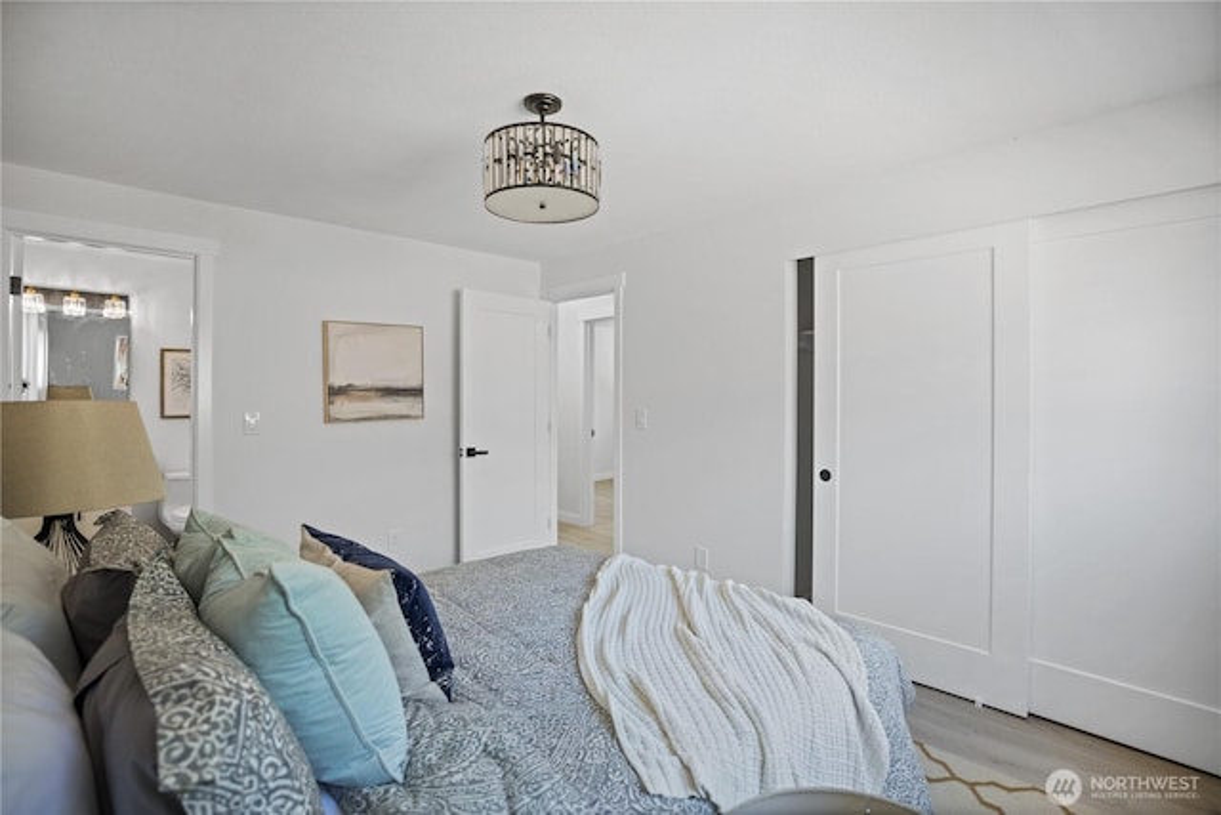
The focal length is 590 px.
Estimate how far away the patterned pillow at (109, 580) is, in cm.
113.0
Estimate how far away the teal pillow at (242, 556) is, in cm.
134.0
